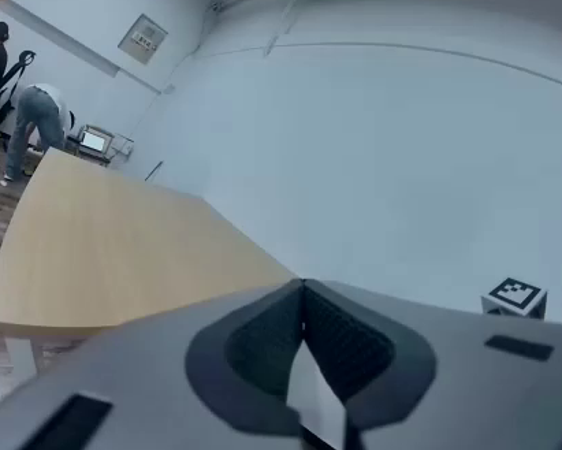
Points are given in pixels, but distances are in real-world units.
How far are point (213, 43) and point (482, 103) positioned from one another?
2977 millimetres

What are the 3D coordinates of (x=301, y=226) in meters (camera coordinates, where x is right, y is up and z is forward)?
(0.102, -0.008, 1.036)

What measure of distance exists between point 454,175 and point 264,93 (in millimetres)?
1313

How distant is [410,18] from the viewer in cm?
73.5

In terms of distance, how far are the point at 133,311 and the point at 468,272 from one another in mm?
1020

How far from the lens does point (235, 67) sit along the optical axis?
1577 mm

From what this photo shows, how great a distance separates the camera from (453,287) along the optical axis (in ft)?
2.14

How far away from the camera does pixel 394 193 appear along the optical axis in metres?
0.80

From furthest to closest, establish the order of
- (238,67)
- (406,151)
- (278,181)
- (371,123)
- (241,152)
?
1. (238,67)
2. (241,152)
3. (278,181)
4. (371,123)
5. (406,151)

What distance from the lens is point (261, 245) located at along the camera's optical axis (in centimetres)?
115.1

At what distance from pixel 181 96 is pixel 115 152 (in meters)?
1.28

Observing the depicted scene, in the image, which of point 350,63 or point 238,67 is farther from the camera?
point 238,67

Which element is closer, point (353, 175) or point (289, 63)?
point (353, 175)

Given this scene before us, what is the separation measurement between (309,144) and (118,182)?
39.77 inches

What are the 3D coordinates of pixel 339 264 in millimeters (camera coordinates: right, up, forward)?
(258, -182, 911)

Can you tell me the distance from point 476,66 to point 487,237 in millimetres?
841

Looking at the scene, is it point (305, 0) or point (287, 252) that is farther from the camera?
point (305, 0)

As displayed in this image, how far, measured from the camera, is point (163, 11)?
5.495ft

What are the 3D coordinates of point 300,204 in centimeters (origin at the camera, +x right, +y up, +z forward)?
(9.7, 10.3, 105.1)

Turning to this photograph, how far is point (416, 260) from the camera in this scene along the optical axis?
0.74m

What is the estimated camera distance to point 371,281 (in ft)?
2.73

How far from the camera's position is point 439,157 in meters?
0.70

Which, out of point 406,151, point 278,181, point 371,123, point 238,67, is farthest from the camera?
point 238,67
